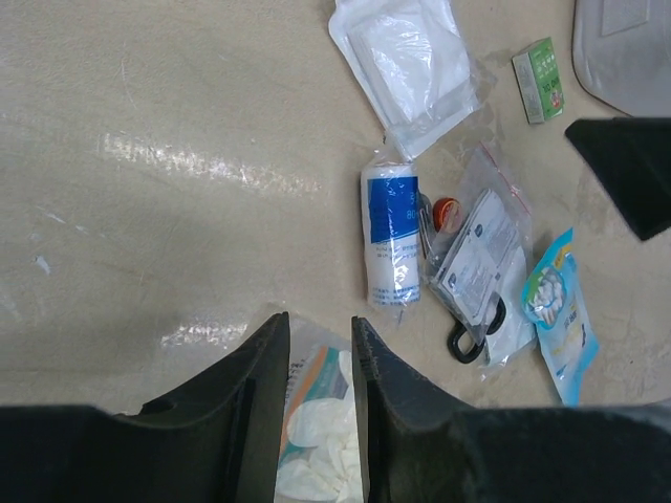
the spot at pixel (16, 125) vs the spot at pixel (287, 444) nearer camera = The spot at pixel (16, 125).
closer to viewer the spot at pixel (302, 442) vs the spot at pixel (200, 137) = The spot at pixel (200, 137).
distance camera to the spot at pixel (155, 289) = 7.5 in.
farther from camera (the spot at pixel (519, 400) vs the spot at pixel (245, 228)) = The spot at pixel (519, 400).
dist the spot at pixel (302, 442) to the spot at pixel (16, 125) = 7.9 in.
